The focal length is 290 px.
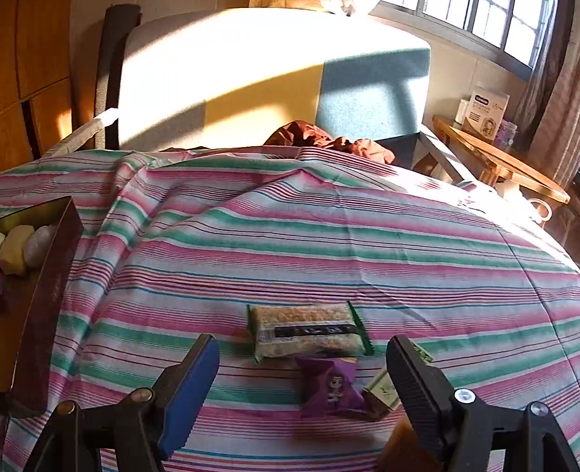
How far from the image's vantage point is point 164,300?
261mm

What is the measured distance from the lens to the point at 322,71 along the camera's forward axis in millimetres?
820

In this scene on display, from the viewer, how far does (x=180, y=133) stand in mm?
931

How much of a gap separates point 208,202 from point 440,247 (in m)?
0.348

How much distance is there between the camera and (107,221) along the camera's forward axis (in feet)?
1.063

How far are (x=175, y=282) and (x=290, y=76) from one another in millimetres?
805

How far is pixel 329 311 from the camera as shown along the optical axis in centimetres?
25.0

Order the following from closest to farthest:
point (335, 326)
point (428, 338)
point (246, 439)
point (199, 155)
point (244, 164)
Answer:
1. point (246, 439)
2. point (335, 326)
3. point (428, 338)
4. point (244, 164)
5. point (199, 155)

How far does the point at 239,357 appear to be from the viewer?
0.745 ft

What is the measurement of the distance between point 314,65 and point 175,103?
493 mm

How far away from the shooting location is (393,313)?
28.5 cm

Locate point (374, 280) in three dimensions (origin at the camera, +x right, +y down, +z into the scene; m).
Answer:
(0.099, 0.051, 0.320)

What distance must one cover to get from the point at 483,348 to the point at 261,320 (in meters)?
0.249

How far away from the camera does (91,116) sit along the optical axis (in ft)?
3.730

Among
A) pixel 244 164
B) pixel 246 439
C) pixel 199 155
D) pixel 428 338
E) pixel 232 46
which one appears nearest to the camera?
pixel 246 439

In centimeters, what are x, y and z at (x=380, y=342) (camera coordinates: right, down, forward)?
(8.8, 10.3, 25.5)

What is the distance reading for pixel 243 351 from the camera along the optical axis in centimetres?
23.2

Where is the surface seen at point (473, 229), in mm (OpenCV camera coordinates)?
(328, -18, 435)

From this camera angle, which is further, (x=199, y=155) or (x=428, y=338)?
(x=199, y=155)

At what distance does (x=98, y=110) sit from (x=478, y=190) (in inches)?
55.10

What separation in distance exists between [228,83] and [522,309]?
99.2cm

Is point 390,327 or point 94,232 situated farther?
point 94,232

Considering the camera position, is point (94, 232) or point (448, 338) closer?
point (448, 338)
